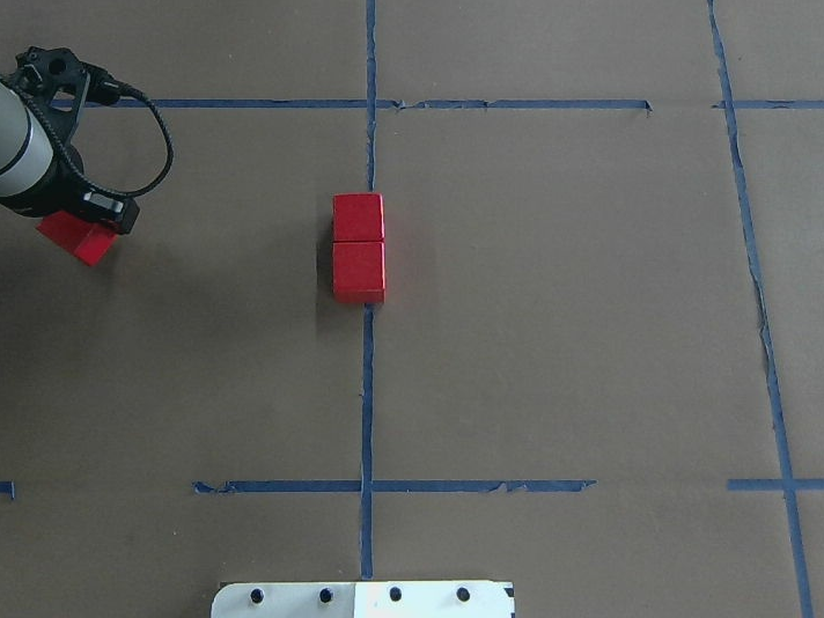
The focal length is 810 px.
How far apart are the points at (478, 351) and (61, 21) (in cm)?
59.9
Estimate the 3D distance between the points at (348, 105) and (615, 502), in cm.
48.4
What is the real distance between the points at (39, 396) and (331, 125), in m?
0.401
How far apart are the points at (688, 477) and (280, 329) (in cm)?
41.4
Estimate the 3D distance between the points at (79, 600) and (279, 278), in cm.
33.7
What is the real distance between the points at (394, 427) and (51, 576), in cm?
33.5
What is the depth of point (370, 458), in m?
0.763
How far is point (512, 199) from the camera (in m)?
0.857
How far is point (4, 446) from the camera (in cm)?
76.5
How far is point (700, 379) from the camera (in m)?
0.794
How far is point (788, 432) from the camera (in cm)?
77.7
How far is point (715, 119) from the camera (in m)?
0.895
